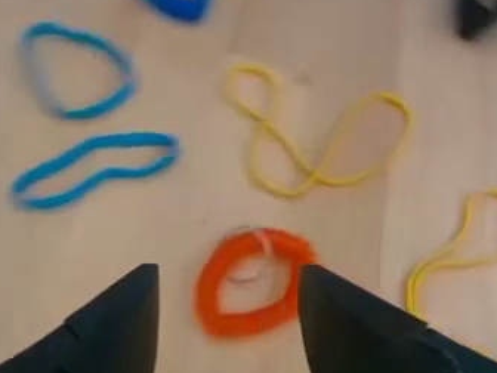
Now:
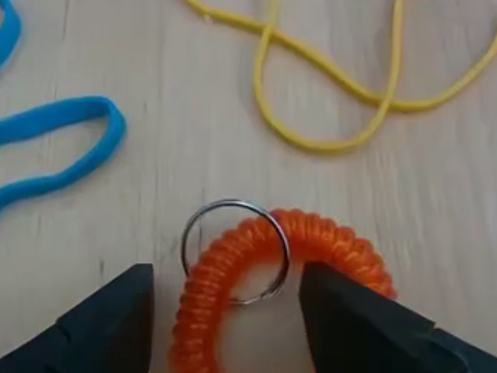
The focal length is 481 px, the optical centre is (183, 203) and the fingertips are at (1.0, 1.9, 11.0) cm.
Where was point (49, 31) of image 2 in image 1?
[149, 93]
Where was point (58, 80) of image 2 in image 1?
[148, 120]
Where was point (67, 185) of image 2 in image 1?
[141, 176]
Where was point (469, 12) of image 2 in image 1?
[377, 141]
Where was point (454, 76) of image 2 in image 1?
[356, 171]
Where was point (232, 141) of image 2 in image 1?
[232, 176]
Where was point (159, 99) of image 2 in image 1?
[198, 144]
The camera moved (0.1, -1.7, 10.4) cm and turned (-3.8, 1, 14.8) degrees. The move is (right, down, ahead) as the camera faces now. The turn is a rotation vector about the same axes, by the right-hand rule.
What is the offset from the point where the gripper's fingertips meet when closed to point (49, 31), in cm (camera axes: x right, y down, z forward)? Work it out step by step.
Same point in image 1: (149, 93)
Lens distortion: small
Corrected for the turn = (149, 93) rotated by (3.8, -1, -14.8) degrees = (108, 73)
Disparity in x = 108 − 49 = 59 px
Pixels from centre = 108 − 183 = -75 px
Depth = (focal length × move right − pixels from centre × move ahead) ÷ disparity = (481 × 0.1 − (-75) × 10.4) ÷ 59 = (48.1 − (-780)) ÷ 59 = 828.1 ÷ 59 = 14.0 cm
Right of the camera = (x − centre x) × depth ÷ focal length = (49 − 183) × 14.0 ÷ 481 = -3.9 cm
Down from the camera = (y − centre y) × depth ÷ focal length = (31 − 203) × 14.0 ÷ 481 = -5.0 cm
From the fingertips = (right, down, depth) − fingertips = (-3.9, -5.0, 14.0) − (1.0, 1.9, 11.0) = (-4.9, -6.9, 3.0) cm
Between the fingers? no
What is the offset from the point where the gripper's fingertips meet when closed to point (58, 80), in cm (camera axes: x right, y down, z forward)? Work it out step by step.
Same point in image 1: (148, 120)
Lens distortion: small
Corrected for the turn = (148, 120) rotated by (3.8, -1, -14.8) degrees = (115, 100)
Disparity in x = 115 − 58 = 57 px
Pixels from centre = 115 − 183 = -68 px
Depth = (focal length × move right − pixels from centre × move ahead) ÷ disparity = (481 × 0.1 − (-68) × 10.4) ÷ 57 = (48.1 − (-707.2)) ÷ 57 = 755.3 ÷ 57 = 13.3 cm
Right of the camera = (x − centre x) × depth ÷ focal length = (58 − 183) × 13.3 ÷ 481 = -3.5 cm
Down from the camera = (y − centre y) × depth ÷ focal length = (80 − 203) × 13.3 ÷ 481 = -3.4 cm
From the fingertips = (right, down, depth) − fingertips = (-3.5, -3.4, 13.3) − (1.0, 1.9, 11.0) = (-4.5, -5.3, 2.3) cm
Between the fingers? no
